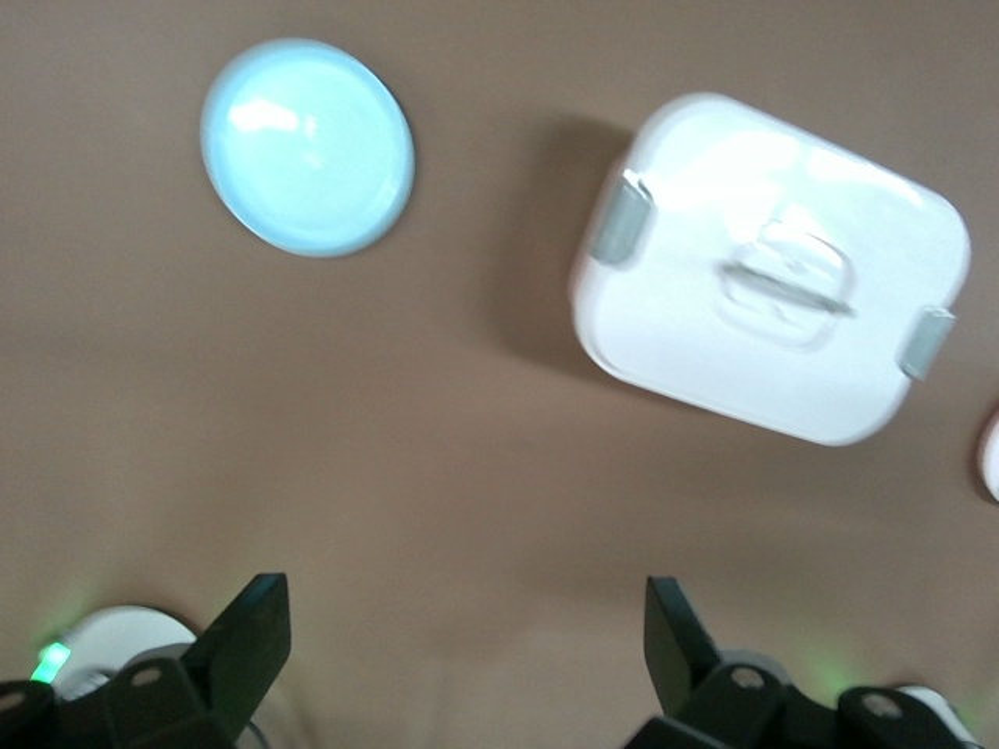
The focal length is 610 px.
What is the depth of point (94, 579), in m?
0.670
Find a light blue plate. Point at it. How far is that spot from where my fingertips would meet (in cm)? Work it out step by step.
Where the fingertips would meet: pixel (466, 609), depth ≈ 16.4 cm
Light blue plate: pixel (306, 141), depth ≈ 57.3 cm
Forward = object depth - fingertip depth = 57.3 - 16.4 = 40.9 cm
Right of the fingertips ≈ -17.8 cm
Down from the fingertips ≈ -29.1 cm
Straight-line distance = √(forward² + right² + down²) = √(40.9² + (-17.8)² + (-29.1)²) = 53.3 cm
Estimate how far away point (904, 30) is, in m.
0.625
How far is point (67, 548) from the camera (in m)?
0.657
